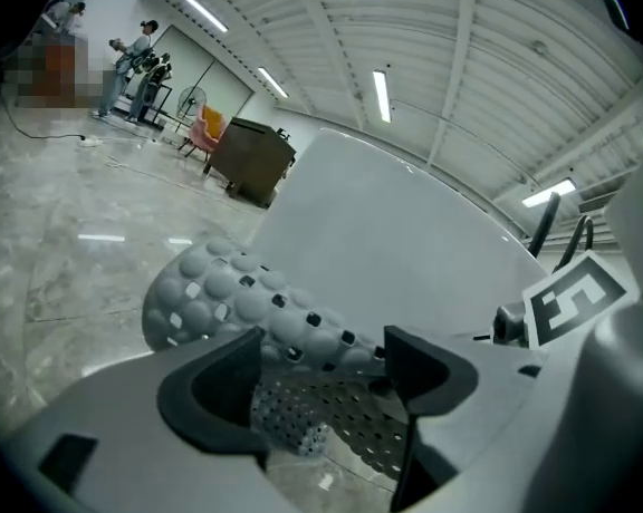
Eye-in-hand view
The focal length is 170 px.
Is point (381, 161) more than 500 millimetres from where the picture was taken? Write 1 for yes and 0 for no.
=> 0
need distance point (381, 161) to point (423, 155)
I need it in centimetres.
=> The distance is about 437.8 centimetres.
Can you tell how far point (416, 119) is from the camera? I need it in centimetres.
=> About 248.3 centimetres from the camera.
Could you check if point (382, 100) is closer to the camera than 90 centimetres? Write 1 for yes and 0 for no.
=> 0
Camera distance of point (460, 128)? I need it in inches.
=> 75.2 inches.
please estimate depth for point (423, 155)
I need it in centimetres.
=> Estimated at 325.8 centimetres.
